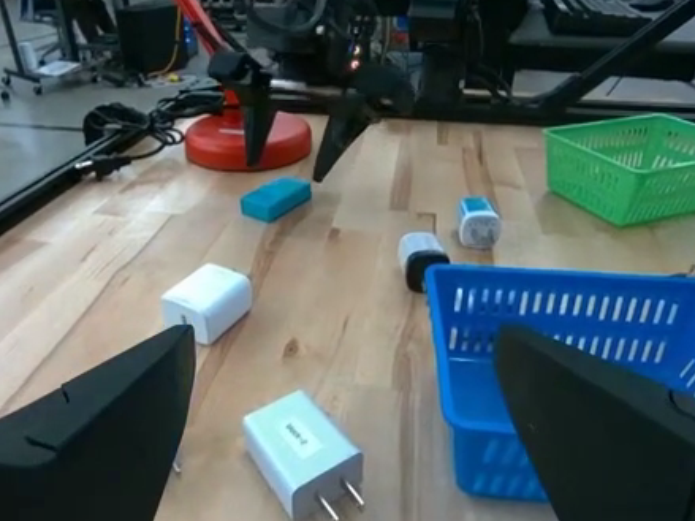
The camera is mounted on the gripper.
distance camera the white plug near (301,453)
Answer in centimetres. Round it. Approximately 22 centimetres.
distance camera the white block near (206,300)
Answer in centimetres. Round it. Approximately 30 centimetres.
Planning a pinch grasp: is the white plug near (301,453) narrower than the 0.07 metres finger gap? Yep.
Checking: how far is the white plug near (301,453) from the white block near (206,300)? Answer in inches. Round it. Approximately 5 inches.
